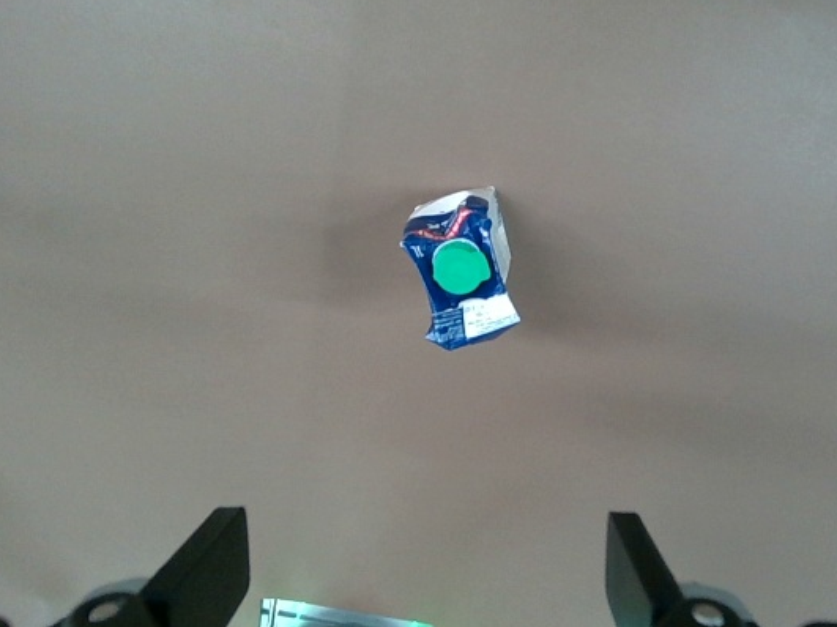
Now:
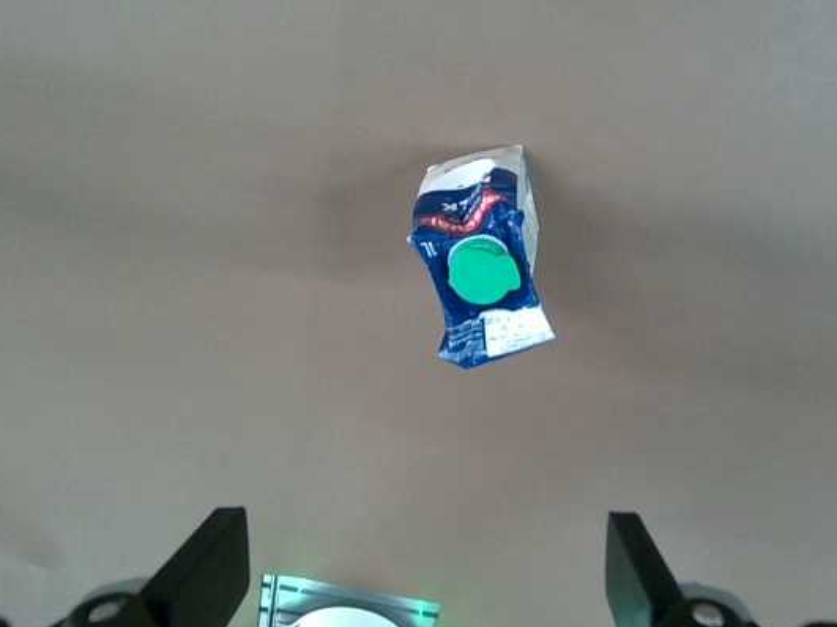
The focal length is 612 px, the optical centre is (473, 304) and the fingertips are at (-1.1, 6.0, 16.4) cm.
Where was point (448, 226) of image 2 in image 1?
[432, 236]
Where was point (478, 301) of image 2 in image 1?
[458, 292]
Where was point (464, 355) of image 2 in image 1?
[447, 338]
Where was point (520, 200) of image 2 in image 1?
[490, 217]
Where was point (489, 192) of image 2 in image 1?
[464, 209]
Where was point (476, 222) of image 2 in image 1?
[455, 232]
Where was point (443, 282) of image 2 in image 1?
[429, 277]
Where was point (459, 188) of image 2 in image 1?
[441, 213]
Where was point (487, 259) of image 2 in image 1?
[464, 255]
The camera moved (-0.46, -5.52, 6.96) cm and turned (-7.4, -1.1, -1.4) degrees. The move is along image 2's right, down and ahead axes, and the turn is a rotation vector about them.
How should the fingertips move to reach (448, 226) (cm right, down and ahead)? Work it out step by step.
Same point in image 1: (432, 236)
Lens distortion: small
Corrected for the turn = (432, 236) rotated by (7.4, 1.1, 1.4) degrees = (446, 154)
Shift in y = 154 - 226 = -72 px
Pixels from centre = 154 - 304 = -150 px
Depth = (focal length · move down - pixels from centre · move ahead) / shift = (612 · (-5.52) - (-150) · 6.96) / (-72) = (-3378.24 - (-1044)) / (-72) = -2334.24 / (-72) = 32.4 cm
Right of the camera = (x - centre x) · depth / focal length = (448 - 473) · 32.4 / 612 = -1.3 cm
Down from the camera = (y - centre y) · depth / focal length = (226 - 304) · 32.4 / 612 = -4.1 cm
From the fingertips = (right, down, depth) - fingertips = (-1.3, -4.1, 32.4) - (-1.1, 6.0, 16.4) = (-0.2, -10.1, 16.0) cm
Between the fingers? no
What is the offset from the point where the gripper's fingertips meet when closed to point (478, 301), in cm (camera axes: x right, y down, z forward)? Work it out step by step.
Same point in image 1: (458, 292)
Lens distortion: small
Corrected for the turn = (458, 292) rotated by (7.4, 1.1, 1.4) degrees = (471, 212)
Shift in y = 212 - 301 = -89 px
Pixels from centre = 212 - 304 = -92 px
Depth = (focal length · move down - pixels from centre · move ahead) / shift = (612 · (-5.52) - (-92) · 6.96) / (-89) = (-3378.24 - (-640.32)) / (-89) = -2737.92 / (-89) = 30.8 cm
Right of the camera = (x - centre x) · depth / focal length = (478 - 473) · 30.8 / 612 = 0.3 cm
Down from the camera = (y - centre y) · depth / focal length = (301 - 304) · 30.8 / 612 = -0.2 cm
From the fingertips = (right, down, depth) - fingertips = (0.3, -0.2, 30.8) - (-1.1, 6.0, 16.4) = (1.4, -6.2, 14.4) cm
Between the fingers? no
